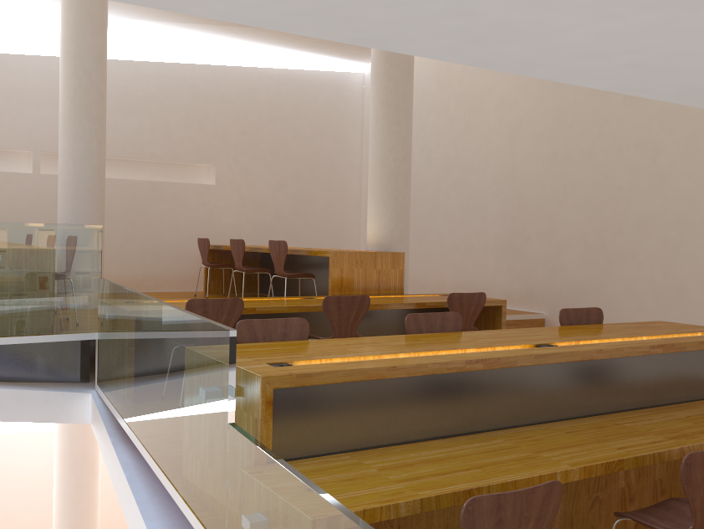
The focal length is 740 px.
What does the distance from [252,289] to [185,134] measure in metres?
2.13

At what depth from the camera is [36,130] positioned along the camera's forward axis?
8.47 metres

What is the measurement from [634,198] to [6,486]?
24.3 feet

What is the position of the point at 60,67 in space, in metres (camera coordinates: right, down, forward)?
(-2.75, -1.86, 6.98)

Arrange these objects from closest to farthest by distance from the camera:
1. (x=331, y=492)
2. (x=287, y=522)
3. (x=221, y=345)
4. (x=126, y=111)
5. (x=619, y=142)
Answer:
(x=287, y=522) → (x=331, y=492) → (x=221, y=345) → (x=619, y=142) → (x=126, y=111)

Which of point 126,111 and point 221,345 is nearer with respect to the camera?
point 221,345

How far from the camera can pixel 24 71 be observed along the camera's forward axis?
8380mm

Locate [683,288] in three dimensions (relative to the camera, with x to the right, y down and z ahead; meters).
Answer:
(2.81, 0.20, 6.30)

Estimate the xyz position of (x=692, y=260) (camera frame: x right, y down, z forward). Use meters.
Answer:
(2.86, -0.03, 6.22)

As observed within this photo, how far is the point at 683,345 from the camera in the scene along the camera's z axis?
12.4 ft

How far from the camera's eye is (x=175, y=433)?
126 inches

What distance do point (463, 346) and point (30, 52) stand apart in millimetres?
7170

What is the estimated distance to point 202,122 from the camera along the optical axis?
373 inches

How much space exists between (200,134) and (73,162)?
108 inches

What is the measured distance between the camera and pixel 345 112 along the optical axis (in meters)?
10.6

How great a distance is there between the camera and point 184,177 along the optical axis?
961 cm

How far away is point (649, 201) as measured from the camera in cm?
658

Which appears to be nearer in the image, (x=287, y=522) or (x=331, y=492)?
(x=287, y=522)

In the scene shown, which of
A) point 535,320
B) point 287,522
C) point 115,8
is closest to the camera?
point 287,522

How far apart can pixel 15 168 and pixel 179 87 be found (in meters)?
2.18

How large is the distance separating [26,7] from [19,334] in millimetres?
4918

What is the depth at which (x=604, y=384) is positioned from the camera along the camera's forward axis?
3.51 metres

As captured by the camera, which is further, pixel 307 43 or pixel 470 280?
pixel 307 43
